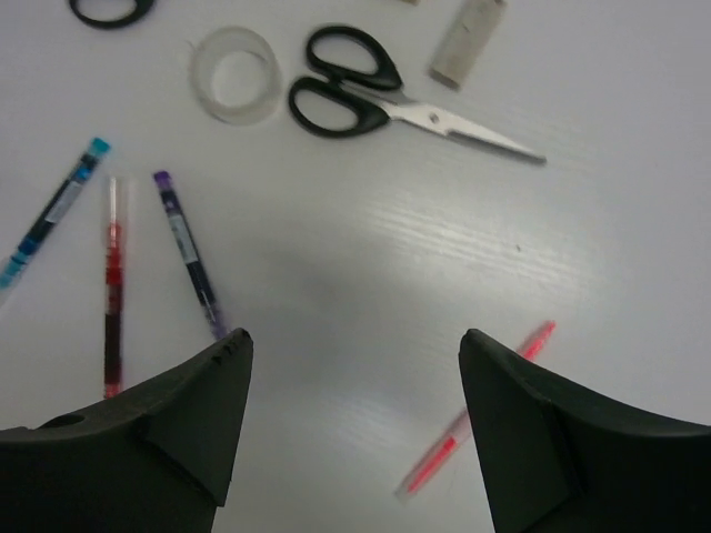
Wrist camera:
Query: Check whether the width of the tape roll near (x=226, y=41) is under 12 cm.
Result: yes
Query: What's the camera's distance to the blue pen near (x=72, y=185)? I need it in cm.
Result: 26.2
